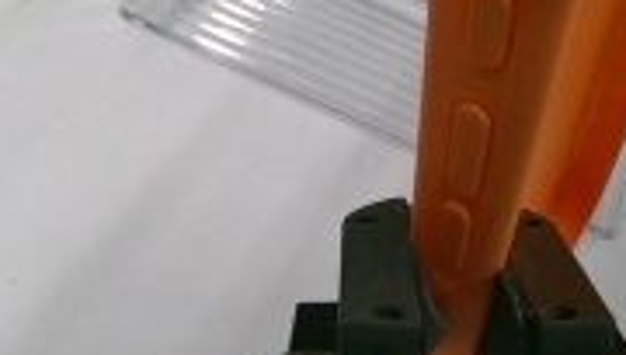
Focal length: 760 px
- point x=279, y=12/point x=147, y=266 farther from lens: point x=279, y=12
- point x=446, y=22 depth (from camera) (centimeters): 7.1
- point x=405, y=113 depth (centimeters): 35.9
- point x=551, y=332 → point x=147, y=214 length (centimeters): 23.6
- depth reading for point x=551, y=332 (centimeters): 7.7
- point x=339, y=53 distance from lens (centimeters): 38.1
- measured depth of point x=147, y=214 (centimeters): 29.6
